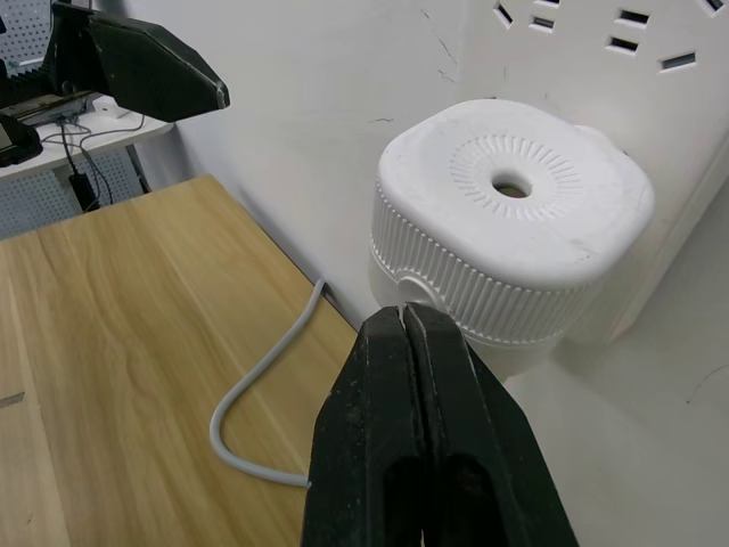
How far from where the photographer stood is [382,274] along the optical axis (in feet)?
0.361

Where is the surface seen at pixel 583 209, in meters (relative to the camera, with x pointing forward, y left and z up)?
(0.095, -0.047, 0.014)

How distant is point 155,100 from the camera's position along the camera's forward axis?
0.142 m

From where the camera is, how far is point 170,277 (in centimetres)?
45.4

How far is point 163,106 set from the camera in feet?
0.465

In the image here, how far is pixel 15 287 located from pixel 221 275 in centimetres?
21.7

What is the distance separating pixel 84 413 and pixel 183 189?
0.340 m

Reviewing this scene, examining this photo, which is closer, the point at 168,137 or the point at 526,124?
the point at 526,124

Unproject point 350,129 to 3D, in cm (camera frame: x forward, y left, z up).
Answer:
(28.3, 1.0, 9.3)

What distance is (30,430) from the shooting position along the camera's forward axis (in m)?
0.330

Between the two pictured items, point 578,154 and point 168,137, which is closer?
point 578,154

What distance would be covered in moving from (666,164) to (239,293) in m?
0.384

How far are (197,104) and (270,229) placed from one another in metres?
0.396

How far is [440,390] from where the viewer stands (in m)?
0.065

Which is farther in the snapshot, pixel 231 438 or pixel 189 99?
pixel 231 438

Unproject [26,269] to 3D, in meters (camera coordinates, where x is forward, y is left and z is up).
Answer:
(0.477, 0.369, 0.007)

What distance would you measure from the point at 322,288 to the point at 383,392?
0.389 meters

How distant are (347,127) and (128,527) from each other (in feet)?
0.963

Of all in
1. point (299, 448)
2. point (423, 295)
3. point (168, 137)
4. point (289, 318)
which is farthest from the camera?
point (168, 137)

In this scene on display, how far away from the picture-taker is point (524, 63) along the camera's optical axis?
12.8 cm

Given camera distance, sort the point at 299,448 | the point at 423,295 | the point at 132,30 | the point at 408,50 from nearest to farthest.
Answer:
the point at 423,295
the point at 132,30
the point at 408,50
the point at 299,448

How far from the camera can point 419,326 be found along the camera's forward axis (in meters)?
0.078

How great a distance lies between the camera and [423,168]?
10.1 centimetres
